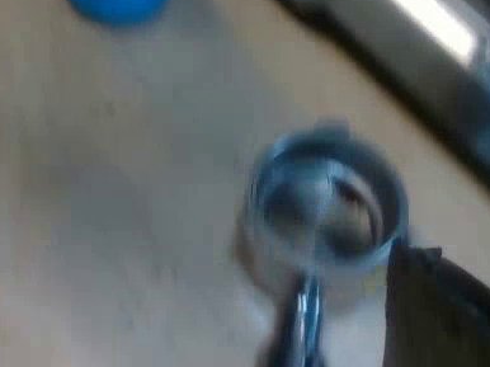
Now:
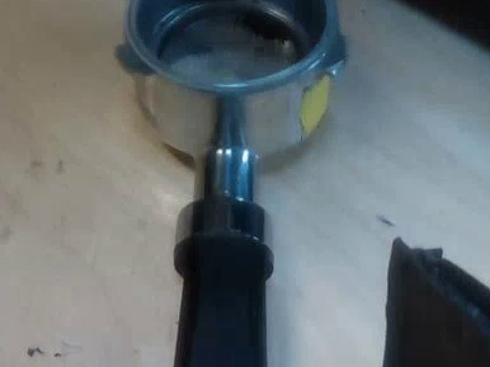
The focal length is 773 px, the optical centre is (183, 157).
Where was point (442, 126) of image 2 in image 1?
hidden
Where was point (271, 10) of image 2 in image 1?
[357, 184]
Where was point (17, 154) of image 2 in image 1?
[143, 259]
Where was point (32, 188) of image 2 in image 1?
[152, 291]
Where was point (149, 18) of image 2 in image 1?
[264, 182]
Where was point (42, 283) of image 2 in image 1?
out of view
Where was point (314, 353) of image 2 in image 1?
out of view
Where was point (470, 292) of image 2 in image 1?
on the gripper
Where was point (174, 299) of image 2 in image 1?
out of view
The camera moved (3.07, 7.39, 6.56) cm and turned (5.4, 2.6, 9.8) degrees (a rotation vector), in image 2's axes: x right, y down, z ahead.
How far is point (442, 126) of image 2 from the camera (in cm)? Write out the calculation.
Match in image 1: hidden, so can't triangulate
Depth ~ 24.8 cm
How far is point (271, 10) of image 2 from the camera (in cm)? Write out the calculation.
Match in image 1: (357, 184)
Lens distortion: small
Without the rotation = (357, 184) rotated by (-5.4, -2.6, -9.8) degrees = (330, 229)
Disparity in y = 229 - 10 = 219 px
Pixels from centre = 229 - 157 = 72 px
Depth = (focal length * move down - pixels from centre * move ahead) / disparity = (773 * 7.39 - 72 * 6.56) / 219 = (5712.47 - 472.32) / 219 = 5240.15 / 219 = 23.9 cm
